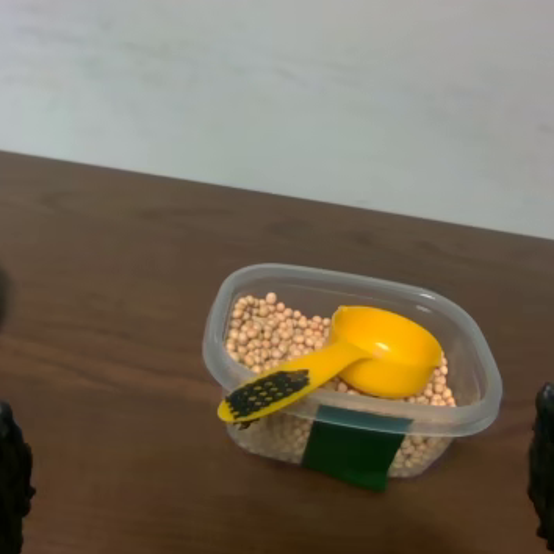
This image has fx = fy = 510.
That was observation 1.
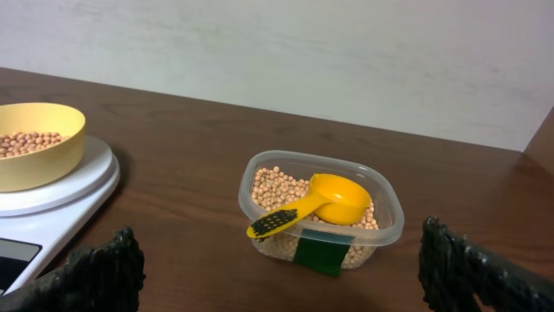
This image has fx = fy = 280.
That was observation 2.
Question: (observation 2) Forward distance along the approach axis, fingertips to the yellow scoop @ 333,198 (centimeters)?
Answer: 16.9 cm.

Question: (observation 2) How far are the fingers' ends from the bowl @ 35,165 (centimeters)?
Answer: 26.6 cm.

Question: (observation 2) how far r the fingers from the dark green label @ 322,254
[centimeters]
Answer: 19.0 cm.

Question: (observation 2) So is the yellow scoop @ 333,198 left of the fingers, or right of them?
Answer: Right.

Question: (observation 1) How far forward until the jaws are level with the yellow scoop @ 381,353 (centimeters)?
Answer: 17.0 cm.

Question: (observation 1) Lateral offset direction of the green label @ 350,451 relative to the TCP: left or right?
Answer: Right.

